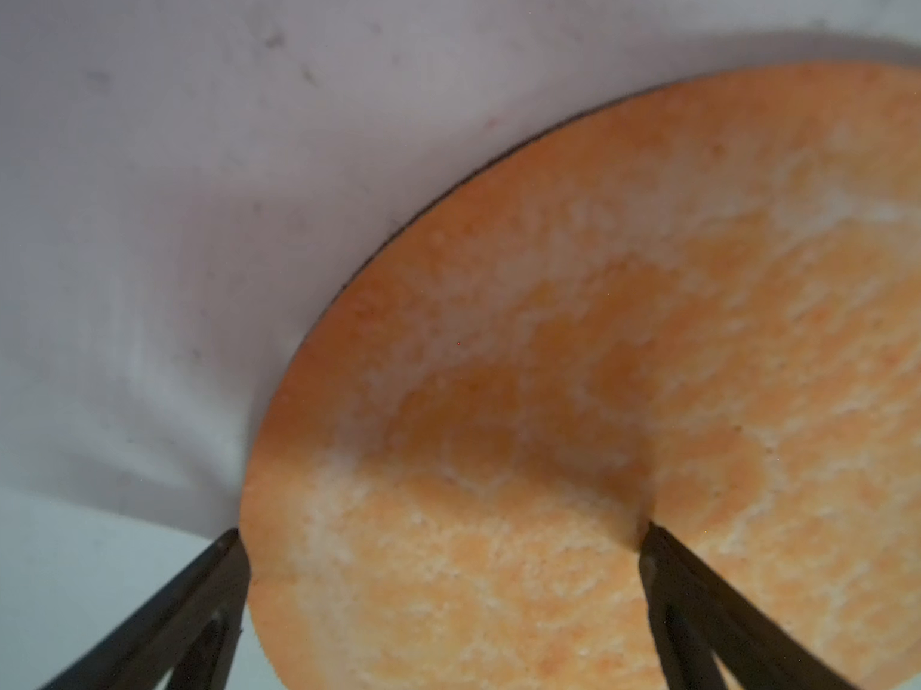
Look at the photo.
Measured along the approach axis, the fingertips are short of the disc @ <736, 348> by 7mm.
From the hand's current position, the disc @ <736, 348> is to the right.
